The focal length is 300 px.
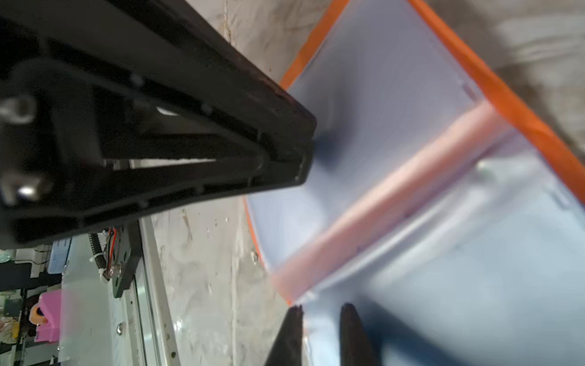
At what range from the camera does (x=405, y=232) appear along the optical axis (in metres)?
0.080

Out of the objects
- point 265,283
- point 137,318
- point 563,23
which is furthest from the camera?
point 137,318

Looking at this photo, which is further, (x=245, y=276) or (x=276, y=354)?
(x=245, y=276)

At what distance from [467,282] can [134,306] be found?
31.6cm

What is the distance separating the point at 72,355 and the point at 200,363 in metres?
0.481

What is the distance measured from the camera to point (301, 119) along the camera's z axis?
0.091 metres

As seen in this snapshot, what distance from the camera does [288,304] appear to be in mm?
129

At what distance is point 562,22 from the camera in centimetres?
6.1

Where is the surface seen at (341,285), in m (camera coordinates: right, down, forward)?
(0.016, 0.030, 0.099)

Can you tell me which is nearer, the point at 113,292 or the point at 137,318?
the point at 137,318

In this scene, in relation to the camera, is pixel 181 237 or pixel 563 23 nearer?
pixel 563 23

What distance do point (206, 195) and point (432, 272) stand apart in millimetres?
64

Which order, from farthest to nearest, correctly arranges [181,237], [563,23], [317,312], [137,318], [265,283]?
[137,318]
[181,237]
[265,283]
[317,312]
[563,23]

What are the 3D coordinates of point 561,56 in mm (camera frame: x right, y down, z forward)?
(63, -27, 61)

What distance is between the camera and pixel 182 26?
3.20 inches

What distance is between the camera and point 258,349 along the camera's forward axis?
0.149 metres

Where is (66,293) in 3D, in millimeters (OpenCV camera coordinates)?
(-461, 209, 698)

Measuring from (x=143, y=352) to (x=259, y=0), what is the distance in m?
0.276

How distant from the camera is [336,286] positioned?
101 millimetres

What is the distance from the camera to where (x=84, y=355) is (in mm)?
468

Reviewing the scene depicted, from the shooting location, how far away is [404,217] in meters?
0.080

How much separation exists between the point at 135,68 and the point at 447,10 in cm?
8.5

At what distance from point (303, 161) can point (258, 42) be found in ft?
0.357
